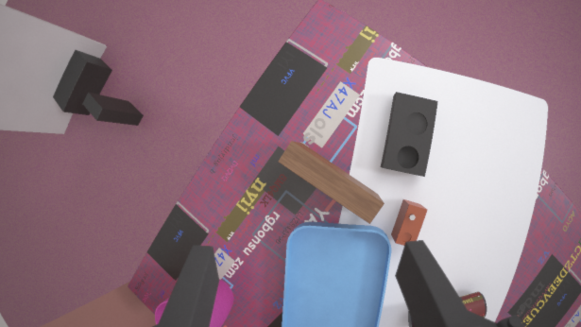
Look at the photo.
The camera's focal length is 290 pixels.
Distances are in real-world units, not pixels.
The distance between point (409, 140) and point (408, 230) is 13 centimeters.
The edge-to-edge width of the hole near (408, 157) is 3 centimeters.
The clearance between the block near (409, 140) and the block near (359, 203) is 4 centimeters.
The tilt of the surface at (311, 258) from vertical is 90°.
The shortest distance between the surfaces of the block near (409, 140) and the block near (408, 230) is 4 centimeters.
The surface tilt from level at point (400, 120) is 0°.
